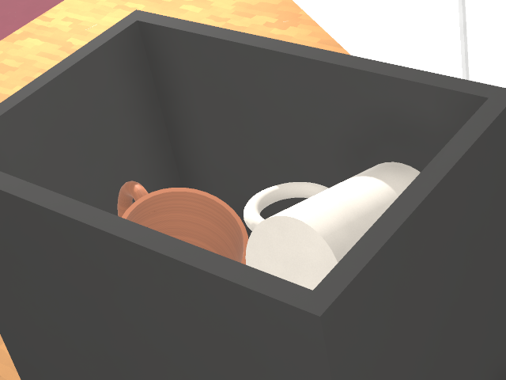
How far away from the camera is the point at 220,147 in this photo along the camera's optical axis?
0.746m

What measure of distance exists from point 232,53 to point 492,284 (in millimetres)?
229

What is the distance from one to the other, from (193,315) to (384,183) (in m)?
0.145

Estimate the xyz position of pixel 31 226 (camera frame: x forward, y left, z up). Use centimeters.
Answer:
(57.8, 12.8, -2.1)

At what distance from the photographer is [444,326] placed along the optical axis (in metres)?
0.565

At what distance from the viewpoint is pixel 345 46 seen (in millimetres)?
1075

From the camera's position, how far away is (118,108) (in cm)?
72.8

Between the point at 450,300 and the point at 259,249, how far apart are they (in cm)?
11.0

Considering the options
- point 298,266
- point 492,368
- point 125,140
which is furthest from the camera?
point 125,140

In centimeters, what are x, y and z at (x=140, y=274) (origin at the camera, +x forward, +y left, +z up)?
(53.0, 5.9, -4.4)

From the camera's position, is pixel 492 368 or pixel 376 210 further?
pixel 492 368

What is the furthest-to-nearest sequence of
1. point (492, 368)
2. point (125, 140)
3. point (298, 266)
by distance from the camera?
point (125, 140) → point (492, 368) → point (298, 266)

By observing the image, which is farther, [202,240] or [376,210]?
[202,240]

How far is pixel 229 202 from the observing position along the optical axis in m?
0.779

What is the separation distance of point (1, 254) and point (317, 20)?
0.601 m

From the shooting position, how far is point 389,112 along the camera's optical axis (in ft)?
2.026

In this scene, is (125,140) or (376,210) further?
(125,140)

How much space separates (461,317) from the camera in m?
0.581

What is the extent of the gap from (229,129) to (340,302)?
288 mm

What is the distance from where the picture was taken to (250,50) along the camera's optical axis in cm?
66.3

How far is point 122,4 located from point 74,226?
0.768 meters

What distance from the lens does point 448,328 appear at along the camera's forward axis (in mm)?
570

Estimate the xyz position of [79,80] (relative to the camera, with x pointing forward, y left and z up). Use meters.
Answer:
(0.690, 0.119, 0.075)
